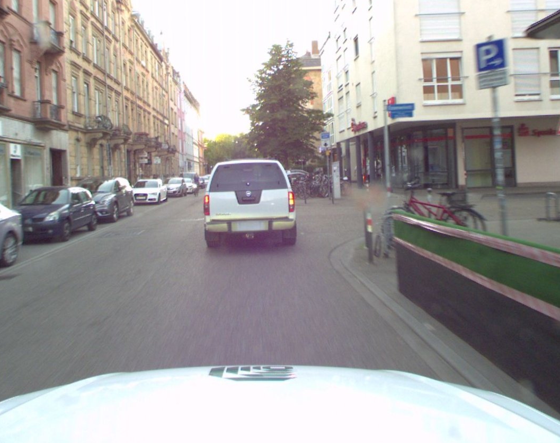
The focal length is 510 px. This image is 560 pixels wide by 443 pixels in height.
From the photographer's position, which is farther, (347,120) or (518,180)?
(347,120)

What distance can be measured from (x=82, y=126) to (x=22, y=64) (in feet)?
26.3

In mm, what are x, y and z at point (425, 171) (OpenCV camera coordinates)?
(7180, -2575, 26208)

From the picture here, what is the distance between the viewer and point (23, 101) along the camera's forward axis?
826 inches

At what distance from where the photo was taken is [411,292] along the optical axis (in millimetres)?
6184

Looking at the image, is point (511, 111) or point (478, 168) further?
point (478, 168)

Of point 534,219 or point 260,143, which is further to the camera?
point 260,143

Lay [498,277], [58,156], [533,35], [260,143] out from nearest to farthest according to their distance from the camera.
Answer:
[498,277]
[533,35]
[58,156]
[260,143]

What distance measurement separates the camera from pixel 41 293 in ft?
22.8

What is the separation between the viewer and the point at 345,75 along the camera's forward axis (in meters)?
33.1

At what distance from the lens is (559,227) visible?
449 inches

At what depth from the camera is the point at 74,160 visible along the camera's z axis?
2777 centimetres

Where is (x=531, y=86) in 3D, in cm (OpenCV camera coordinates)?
(1087, -591, 2281)

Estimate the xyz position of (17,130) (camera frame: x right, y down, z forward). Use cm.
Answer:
(-1096, -374, 2036)

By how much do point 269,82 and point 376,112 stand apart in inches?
722

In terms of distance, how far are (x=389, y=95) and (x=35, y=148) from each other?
53.5 ft

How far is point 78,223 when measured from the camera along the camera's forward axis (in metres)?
14.1

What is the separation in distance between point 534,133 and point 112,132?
935 inches

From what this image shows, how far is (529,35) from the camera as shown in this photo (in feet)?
29.7

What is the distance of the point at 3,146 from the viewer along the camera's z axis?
1941 cm

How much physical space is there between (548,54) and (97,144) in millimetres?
24975

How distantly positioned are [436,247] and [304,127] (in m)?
39.1

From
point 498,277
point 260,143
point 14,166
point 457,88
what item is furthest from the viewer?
point 260,143
